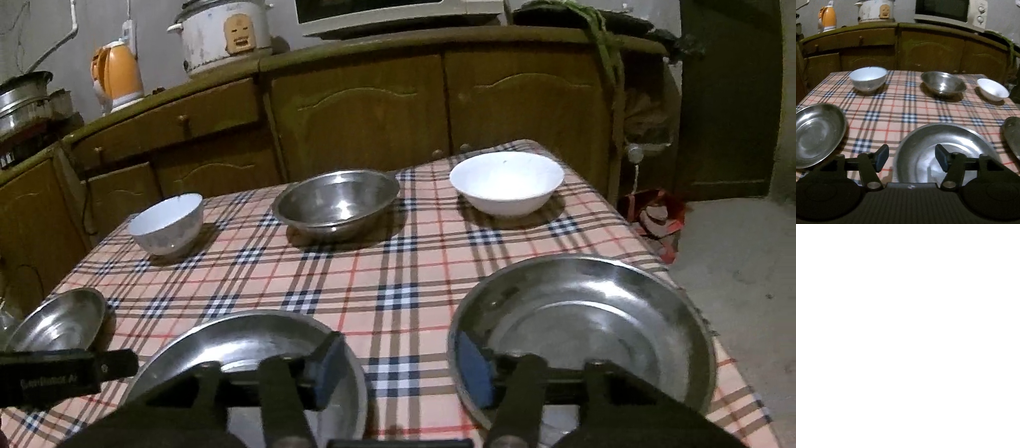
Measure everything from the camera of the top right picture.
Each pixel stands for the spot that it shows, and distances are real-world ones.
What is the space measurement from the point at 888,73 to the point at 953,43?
409 millimetres

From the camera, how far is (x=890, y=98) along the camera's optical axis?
0.403m

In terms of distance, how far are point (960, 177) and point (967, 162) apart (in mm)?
27

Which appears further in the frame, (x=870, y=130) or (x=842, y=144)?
(x=870, y=130)

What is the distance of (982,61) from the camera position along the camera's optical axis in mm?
657

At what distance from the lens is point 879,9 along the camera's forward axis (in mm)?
638

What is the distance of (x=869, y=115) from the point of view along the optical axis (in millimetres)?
336

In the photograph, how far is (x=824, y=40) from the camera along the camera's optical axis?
24.03 inches

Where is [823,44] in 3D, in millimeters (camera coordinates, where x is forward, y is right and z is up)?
(625, -557, 453)

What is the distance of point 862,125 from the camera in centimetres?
30.3

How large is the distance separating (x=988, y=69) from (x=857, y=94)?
768 mm

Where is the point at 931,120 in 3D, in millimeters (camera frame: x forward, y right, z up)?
(333, 61, -21)

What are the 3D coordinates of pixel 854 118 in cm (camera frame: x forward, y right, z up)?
(32.3, -14.3, -1.5)

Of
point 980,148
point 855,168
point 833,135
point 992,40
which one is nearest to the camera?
point 855,168

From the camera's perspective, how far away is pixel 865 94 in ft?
1.364

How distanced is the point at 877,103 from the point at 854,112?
77 mm

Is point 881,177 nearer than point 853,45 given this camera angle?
Yes

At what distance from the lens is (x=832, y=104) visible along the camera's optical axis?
0.314m

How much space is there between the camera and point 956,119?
1.112 ft

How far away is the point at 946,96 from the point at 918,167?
0.268m

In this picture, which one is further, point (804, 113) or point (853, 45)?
point (853, 45)

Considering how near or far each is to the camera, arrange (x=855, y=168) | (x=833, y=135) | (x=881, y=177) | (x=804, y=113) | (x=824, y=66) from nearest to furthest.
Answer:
(x=855, y=168)
(x=881, y=177)
(x=833, y=135)
(x=804, y=113)
(x=824, y=66)

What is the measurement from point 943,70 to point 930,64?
0.280 ft
